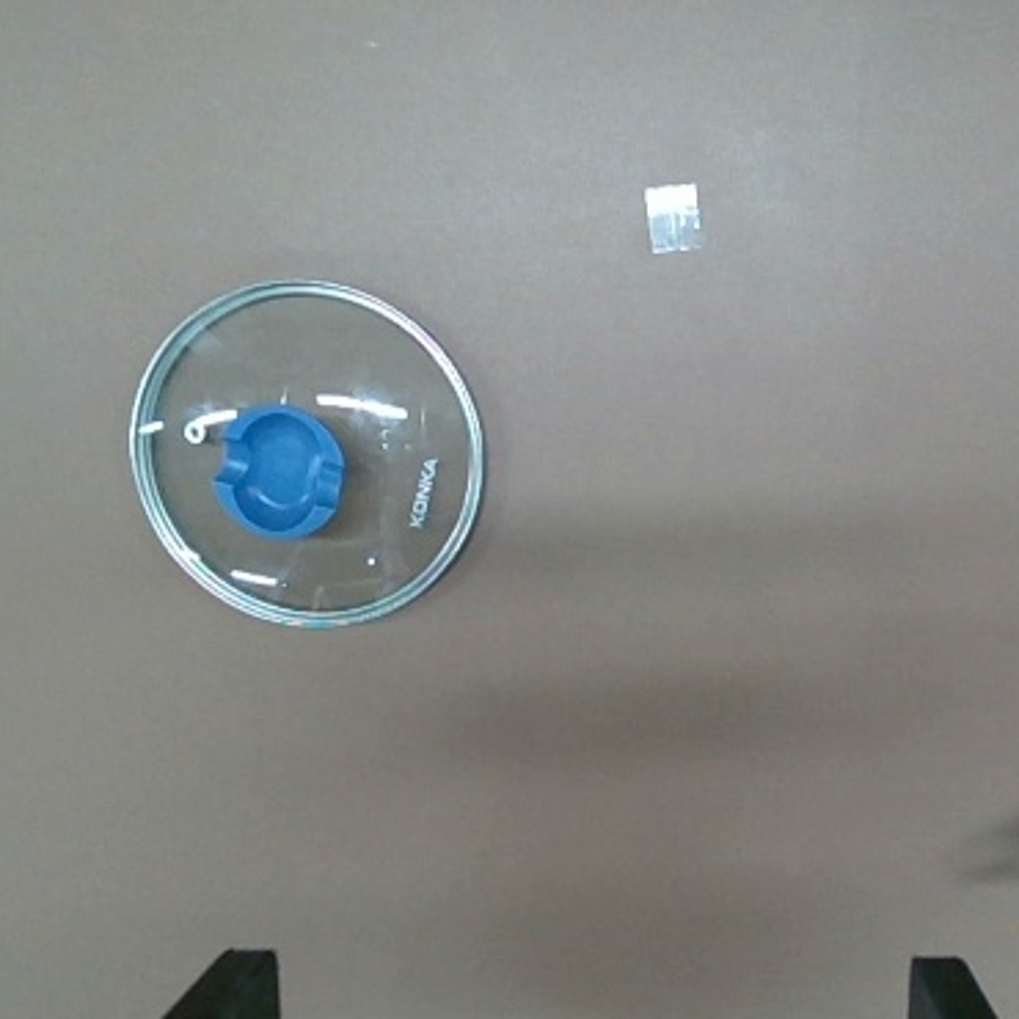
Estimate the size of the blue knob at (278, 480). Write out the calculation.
Physical span ≈ 6.1 cm
Opposite edges: (265, 536), (295, 408)
Apparent span = √((295 - 265)² + (536 - 408)²) = 131 px
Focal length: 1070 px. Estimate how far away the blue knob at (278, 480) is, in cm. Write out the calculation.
Distance = focal length · physical span / apparent span = 1070 · 6.1 / 131 = 49.8 cm
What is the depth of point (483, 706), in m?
0.569
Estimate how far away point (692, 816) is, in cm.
58.7
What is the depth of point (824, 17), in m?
0.495
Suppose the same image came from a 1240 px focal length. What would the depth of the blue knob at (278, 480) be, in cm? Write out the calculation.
Distance = focal length · physical span / apparent span = 1240 · 6.1 / 131 = 57.7 cm
